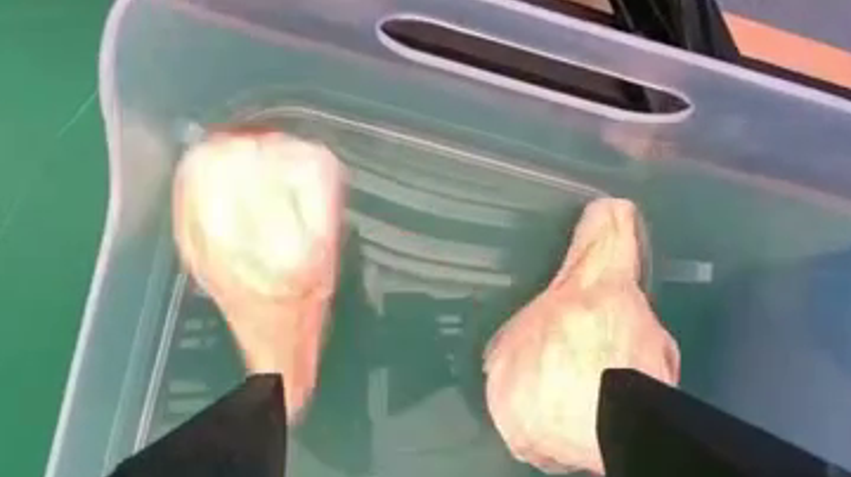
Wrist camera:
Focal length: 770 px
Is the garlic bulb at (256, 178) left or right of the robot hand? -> Left
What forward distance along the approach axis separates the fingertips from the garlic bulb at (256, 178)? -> 0.061 m
